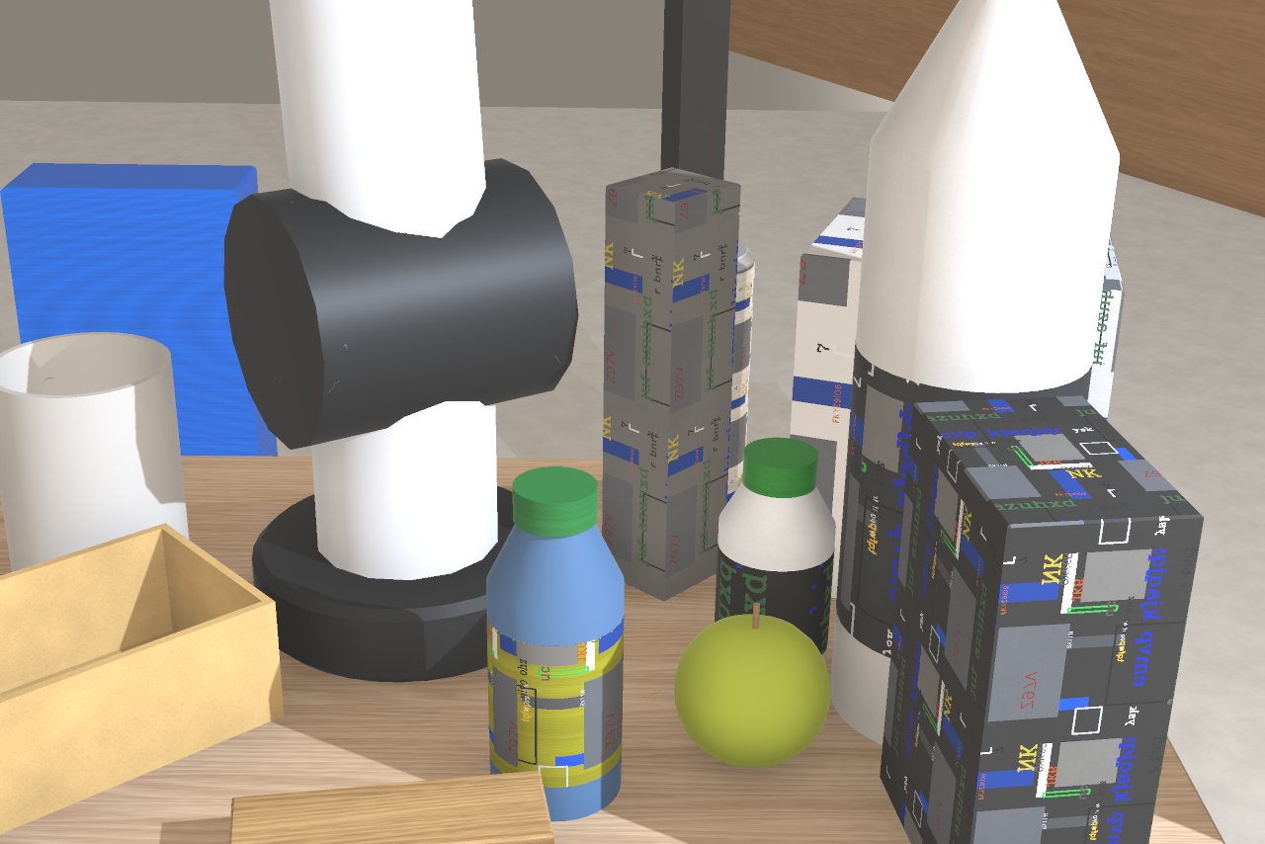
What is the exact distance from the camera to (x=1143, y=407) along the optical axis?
10.060ft

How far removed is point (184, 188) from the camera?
1904mm

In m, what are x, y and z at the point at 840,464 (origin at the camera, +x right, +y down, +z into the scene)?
(0.092, 0.019, 0.747)

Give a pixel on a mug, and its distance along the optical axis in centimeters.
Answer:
(87,443), 69.7 centimeters

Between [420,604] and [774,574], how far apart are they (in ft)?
0.479

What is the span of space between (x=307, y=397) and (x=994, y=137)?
278mm

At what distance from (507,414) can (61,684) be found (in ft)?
7.831

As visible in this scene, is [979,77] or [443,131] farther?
[443,131]

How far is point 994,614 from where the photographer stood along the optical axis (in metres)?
0.512

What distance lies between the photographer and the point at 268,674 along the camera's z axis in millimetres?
667

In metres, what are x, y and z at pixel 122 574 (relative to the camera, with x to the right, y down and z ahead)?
(-0.214, 0.064, 0.707)

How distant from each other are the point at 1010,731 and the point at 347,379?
280 millimetres

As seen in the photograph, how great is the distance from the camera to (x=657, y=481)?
74.8cm

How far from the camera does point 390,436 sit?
68.5 centimetres

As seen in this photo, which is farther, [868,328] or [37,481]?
[37,481]

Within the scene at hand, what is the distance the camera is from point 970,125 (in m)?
0.570

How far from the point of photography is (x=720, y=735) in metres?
0.627

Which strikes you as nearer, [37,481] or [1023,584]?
[1023,584]
